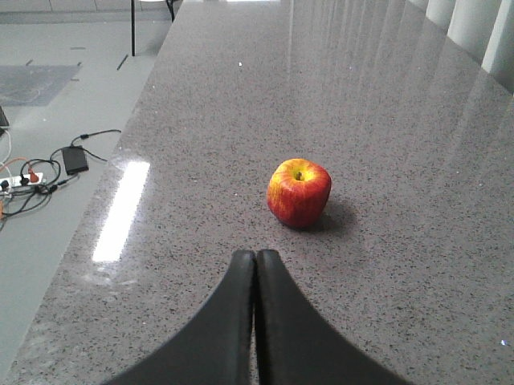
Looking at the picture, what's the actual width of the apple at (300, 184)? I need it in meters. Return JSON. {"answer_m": 0.064}
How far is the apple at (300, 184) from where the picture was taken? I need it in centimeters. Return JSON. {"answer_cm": 41.6}
